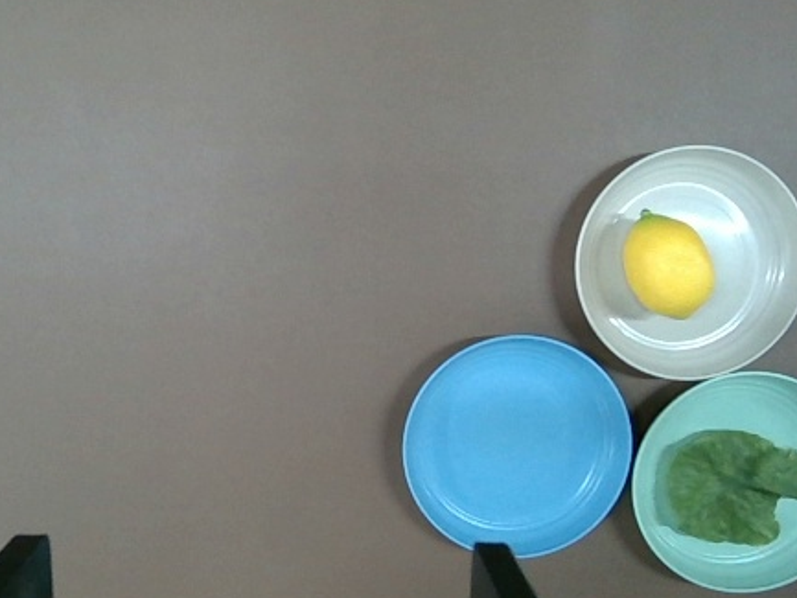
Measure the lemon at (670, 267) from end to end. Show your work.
Physical size ≈ 7.5 cm
Edge pixels: (625, 245), (714, 289)
Size in the image = √((714 − 625)² + (289 − 245)²) = 99 px
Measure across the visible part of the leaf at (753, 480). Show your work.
Physical size ≈ 9.7 cm
Edge pixels: (753, 435), (753, 543)
Size in the image = 543 − 435 = 108 px
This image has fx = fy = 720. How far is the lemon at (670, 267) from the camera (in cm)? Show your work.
Depth = focal length × physical size / size in the image = 720 × 7.5 / 99 = 54.5 cm
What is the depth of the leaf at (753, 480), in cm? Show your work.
Depth = focal length × physical size / size in the image = 720 × 9.7 / 108 = 64.7 cm
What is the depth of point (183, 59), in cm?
61.3
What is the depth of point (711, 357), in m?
0.610
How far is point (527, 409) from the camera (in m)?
0.628
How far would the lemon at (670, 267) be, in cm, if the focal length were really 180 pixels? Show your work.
Depth = focal length × physical size / size in the image = 180 × 7.5 / 99 = 13.6 cm
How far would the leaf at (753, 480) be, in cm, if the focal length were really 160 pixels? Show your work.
Depth = focal length × physical size / size in the image = 160 × 9.7 / 108 = 14.4 cm
